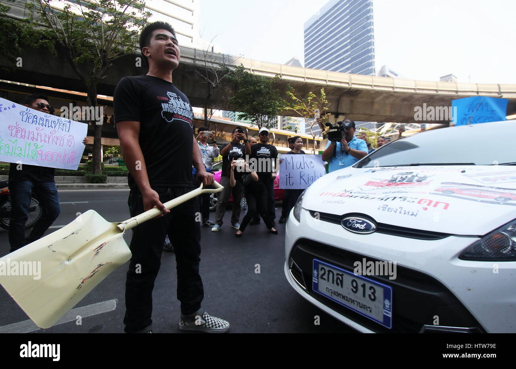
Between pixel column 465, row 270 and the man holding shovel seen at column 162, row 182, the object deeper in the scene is the man holding shovel seen at column 162, row 182.
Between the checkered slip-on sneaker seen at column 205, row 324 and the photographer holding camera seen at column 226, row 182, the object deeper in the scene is the photographer holding camera.
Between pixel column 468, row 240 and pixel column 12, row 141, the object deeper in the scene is pixel column 12, row 141.
